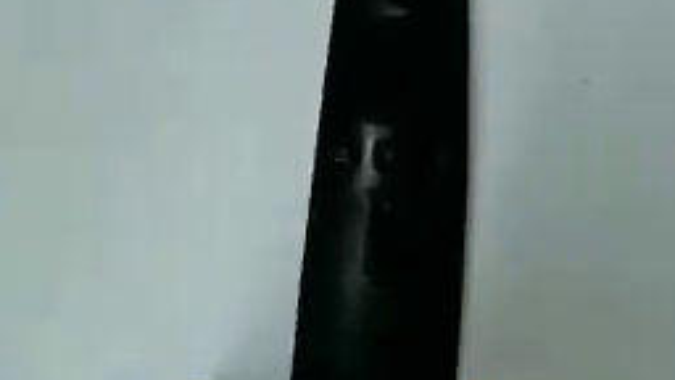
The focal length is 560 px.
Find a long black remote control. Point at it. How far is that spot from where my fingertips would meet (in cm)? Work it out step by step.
Where the fingertips would meet: pixel (331, 328), depth ~ 12.4 cm
Long black remote control: pixel (375, 362), depth ~ 11.8 cm
Ahead = object depth - fingertip depth = 11.8 - 12.4 = -0.6 cm
Right of the fingertips ~ 1.0 cm
Down from the fingertips ~ 0.6 cm
Total distance = sqrt(ahead**2 + right**2 + down**2) = sqrt((-0.6)**2 + 1.0**2 + 0.6**2) = 1.3 cm
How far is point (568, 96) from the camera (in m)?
0.158
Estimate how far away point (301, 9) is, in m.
0.169
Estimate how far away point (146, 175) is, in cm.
15.0
